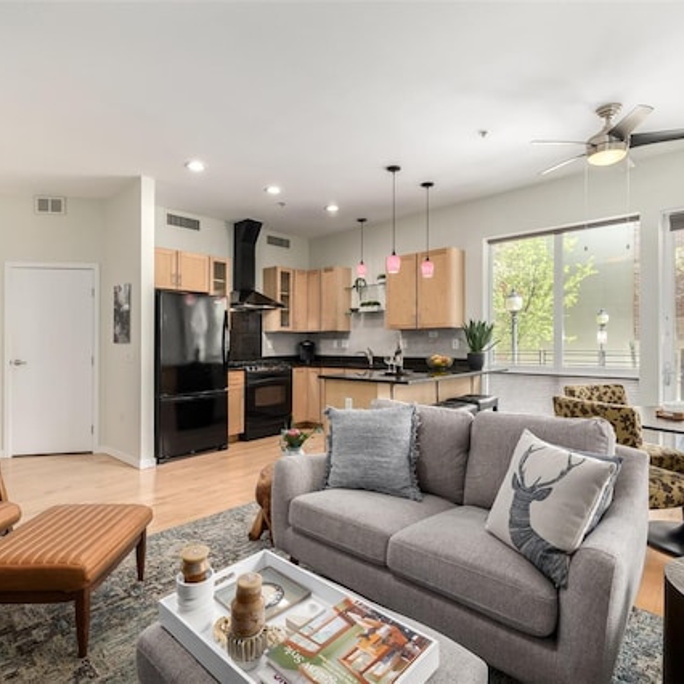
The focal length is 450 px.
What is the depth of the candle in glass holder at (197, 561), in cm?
141.7
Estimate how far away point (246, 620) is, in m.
1.196
